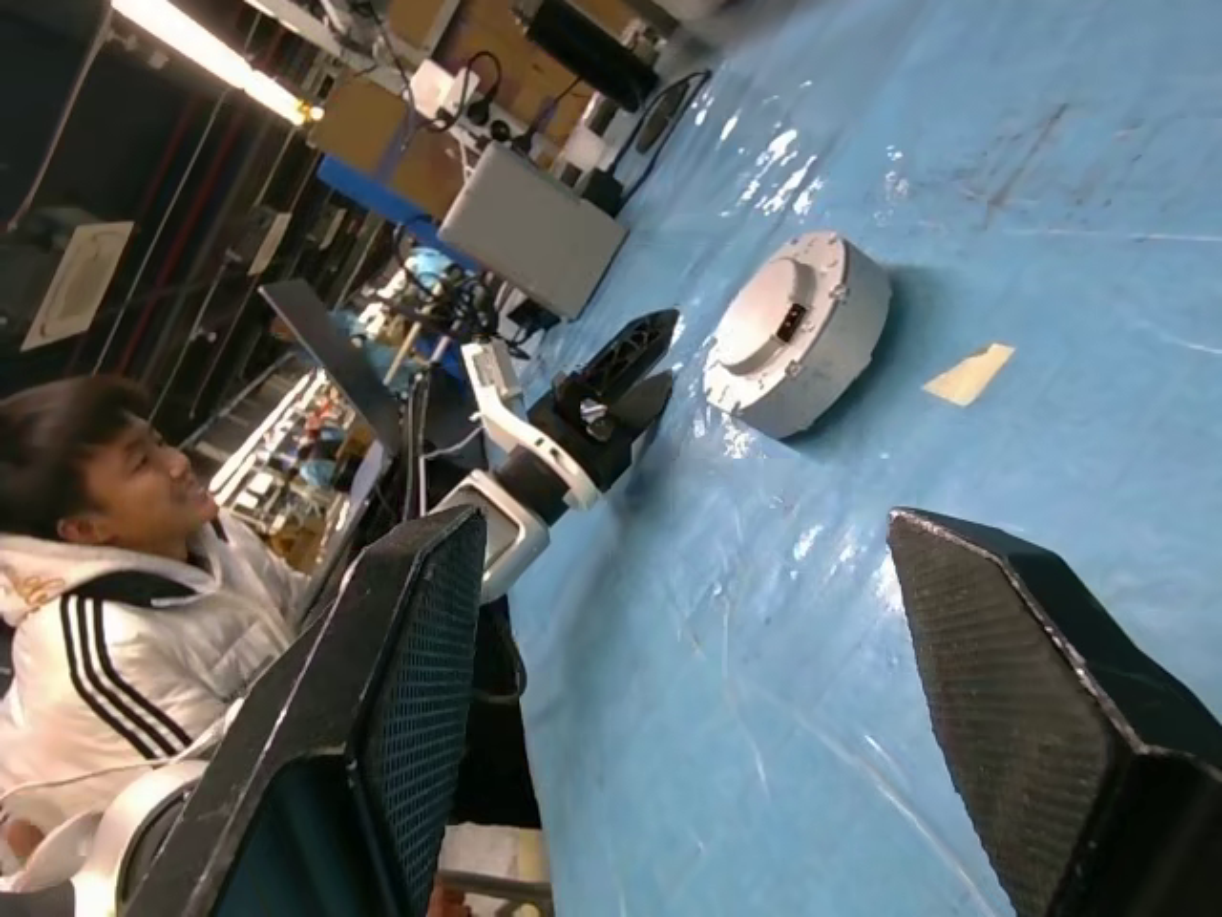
A gripper closing on the housing needs an opening of about 8.0 cm.
Given the white jacket and the housing, the farther one from the lens is the white jacket.
